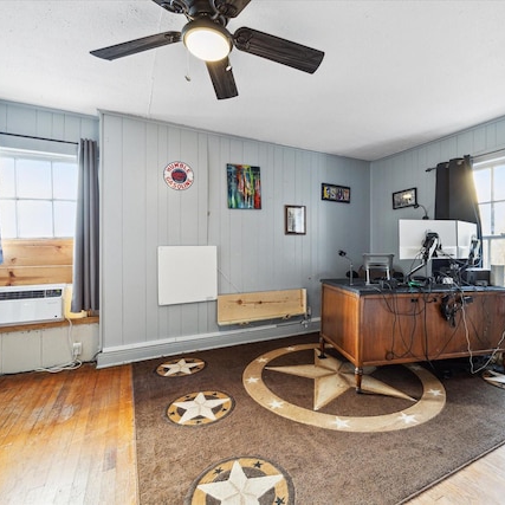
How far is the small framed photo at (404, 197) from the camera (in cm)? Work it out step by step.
Edges: (391, 198), (417, 198)
True size ≈ 35.6 cm
Apparent size = 417 - 391 = 26 px
Focal length ≈ 300 px
Depth = focal length × true size / apparent size = 300 × 35.6 / 26 = 410.8 cm
